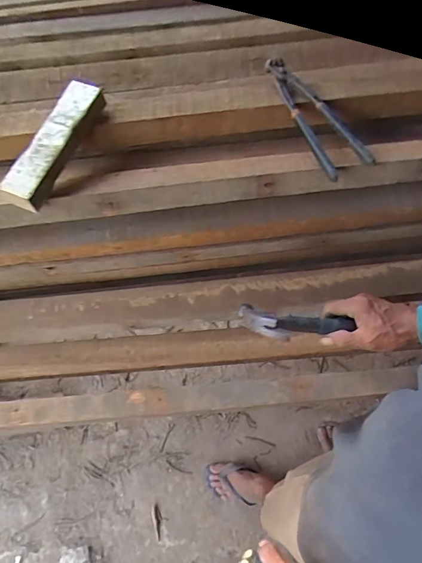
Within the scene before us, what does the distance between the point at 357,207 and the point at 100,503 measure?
3.989 ft

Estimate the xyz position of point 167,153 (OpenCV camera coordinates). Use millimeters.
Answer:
(-67, -198, 614)

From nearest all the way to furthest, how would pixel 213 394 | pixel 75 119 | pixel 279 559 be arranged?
1. pixel 279 559
2. pixel 75 119
3. pixel 213 394

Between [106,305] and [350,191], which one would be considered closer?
[350,191]

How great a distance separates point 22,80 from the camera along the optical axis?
722 millimetres

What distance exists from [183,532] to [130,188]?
112.5 centimetres

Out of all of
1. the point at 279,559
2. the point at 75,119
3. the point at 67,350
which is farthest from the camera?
the point at 67,350

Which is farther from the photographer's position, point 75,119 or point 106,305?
point 106,305

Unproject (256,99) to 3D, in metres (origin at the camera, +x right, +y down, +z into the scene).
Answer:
(0.069, -0.279, 0.609)

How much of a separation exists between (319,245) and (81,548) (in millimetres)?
1187

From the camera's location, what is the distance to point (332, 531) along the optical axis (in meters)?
0.540

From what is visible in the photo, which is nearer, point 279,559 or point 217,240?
point 279,559

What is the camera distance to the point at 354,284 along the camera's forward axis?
25.81 inches

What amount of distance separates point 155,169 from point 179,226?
3.59 inches

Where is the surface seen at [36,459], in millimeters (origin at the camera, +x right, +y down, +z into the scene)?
(-589, 599, 1340)

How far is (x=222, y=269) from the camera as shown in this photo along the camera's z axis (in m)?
0.727

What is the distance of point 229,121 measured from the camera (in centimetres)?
60.5

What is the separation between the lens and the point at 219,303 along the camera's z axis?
655 mm

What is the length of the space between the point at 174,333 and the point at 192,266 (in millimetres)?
122

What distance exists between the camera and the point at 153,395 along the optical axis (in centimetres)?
62.0

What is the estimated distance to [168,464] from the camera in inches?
51.95

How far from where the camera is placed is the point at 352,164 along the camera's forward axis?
55.5cm

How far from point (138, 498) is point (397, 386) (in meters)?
1.021
